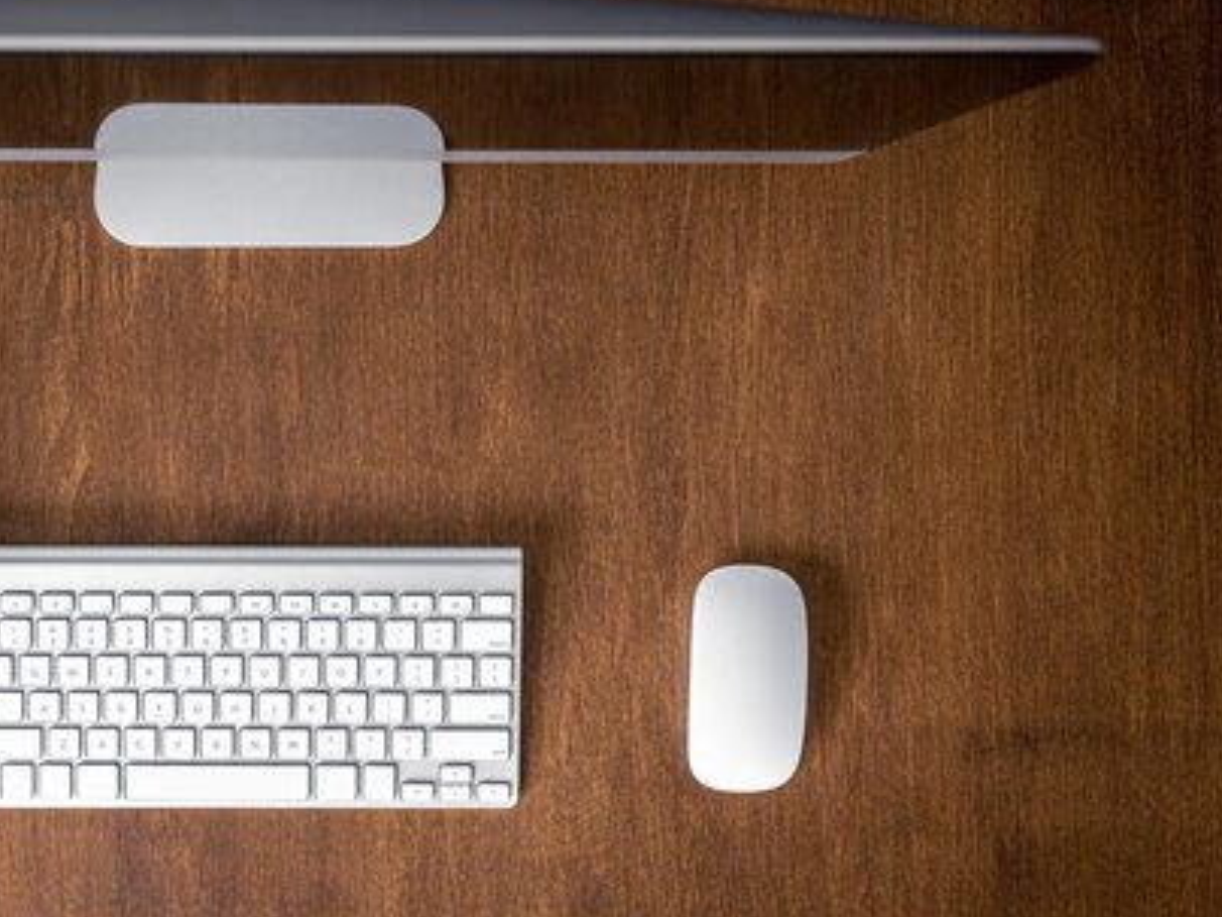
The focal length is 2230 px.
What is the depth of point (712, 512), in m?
1.129
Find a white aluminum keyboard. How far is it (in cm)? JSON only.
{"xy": [234, 676], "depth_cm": 112.0}
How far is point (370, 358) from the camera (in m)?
1.126
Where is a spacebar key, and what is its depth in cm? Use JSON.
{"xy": [219, 782], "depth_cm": 112.2}
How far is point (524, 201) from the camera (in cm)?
111.6
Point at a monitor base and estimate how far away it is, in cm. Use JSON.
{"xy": [267, 177], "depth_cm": 110.1}
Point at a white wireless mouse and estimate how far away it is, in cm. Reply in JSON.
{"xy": [748, 679], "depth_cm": 111.0}
